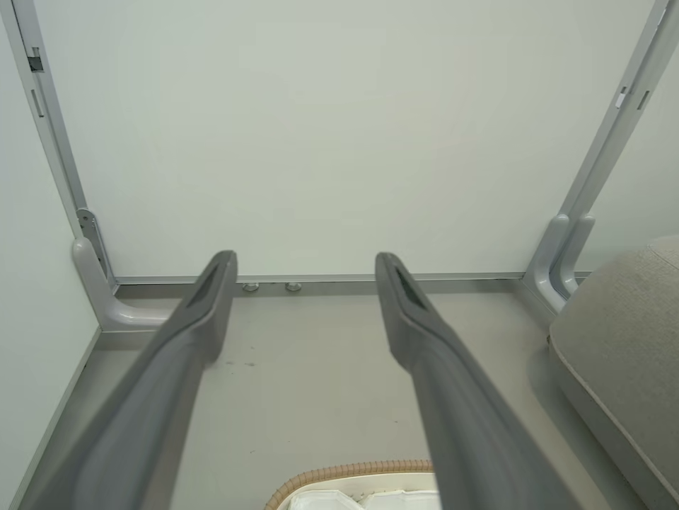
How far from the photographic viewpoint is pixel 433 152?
0.643m

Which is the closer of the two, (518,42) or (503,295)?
(518,42)

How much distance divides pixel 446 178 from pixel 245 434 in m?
0.573

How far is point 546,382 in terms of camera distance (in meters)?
0.713

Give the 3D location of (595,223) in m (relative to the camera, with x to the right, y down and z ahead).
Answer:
(0.573, -0.072, 0.831)

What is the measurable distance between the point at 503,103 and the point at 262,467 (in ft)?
2.320

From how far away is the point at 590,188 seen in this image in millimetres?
769

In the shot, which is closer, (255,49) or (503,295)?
(255,49)

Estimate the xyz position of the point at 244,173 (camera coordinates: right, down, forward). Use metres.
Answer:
(-0.167, -0.144, 0.590)

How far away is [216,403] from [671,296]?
66.6 cm

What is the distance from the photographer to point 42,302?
15.61 inches

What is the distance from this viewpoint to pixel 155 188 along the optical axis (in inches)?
22.42

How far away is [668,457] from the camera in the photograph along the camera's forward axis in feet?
1.484

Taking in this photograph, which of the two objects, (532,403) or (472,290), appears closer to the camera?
(532,403)

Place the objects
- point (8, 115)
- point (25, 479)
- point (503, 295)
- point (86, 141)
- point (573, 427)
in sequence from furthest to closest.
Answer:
point (503, 295), point (573, 427), point (86, 141), point (25, 479), point (8, 115)

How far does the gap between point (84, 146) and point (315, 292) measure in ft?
1.812

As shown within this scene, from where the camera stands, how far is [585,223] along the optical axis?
809mm

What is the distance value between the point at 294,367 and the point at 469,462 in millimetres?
628

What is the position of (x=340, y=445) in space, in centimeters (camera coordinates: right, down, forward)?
(0.1, 29.8, 54.8)

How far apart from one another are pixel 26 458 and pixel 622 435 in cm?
78.2

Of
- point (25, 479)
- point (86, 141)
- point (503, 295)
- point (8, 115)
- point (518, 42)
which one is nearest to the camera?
point (8, 115)

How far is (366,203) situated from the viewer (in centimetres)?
67.7

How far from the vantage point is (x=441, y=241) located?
0.770 metres
